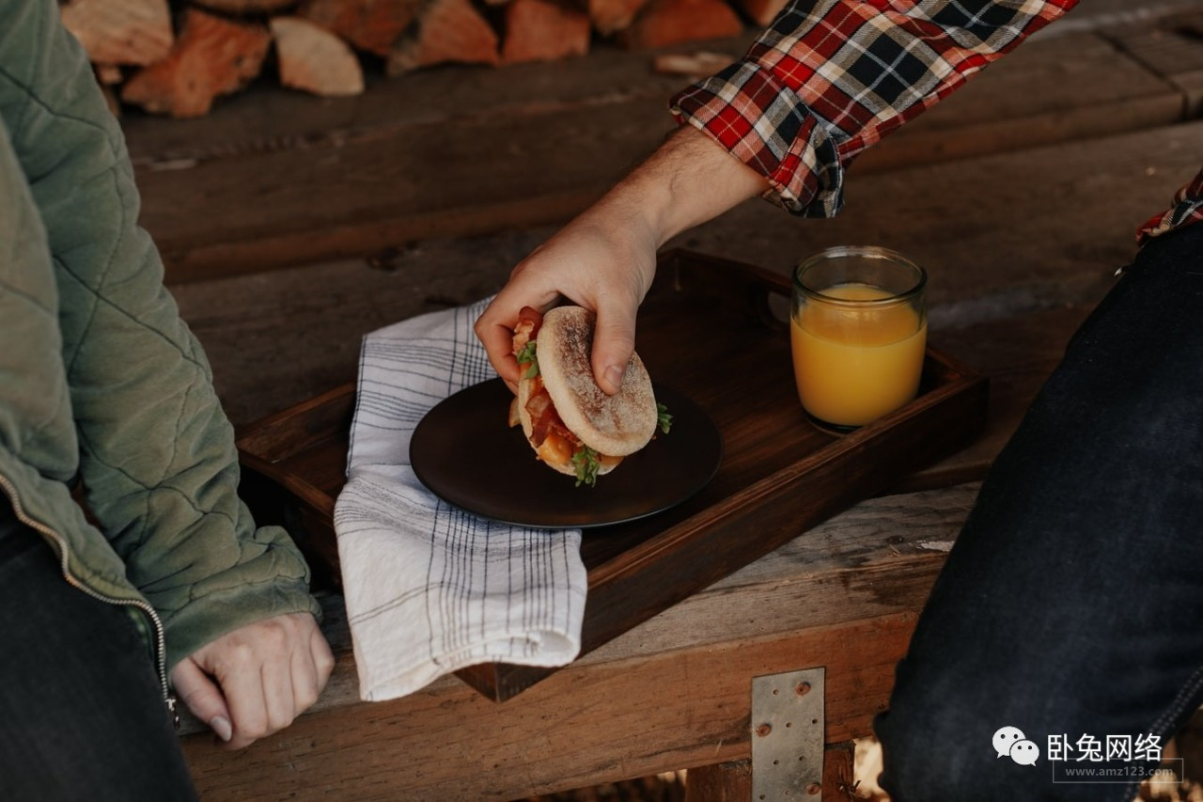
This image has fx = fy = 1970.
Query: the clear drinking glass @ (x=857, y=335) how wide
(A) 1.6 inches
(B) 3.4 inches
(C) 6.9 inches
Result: (B) 3.4 inches
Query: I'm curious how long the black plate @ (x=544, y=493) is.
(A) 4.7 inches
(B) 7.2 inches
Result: (B) 7.2 inches
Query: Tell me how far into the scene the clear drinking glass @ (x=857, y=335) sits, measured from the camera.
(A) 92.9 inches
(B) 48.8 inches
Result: (B) 48.8 inches
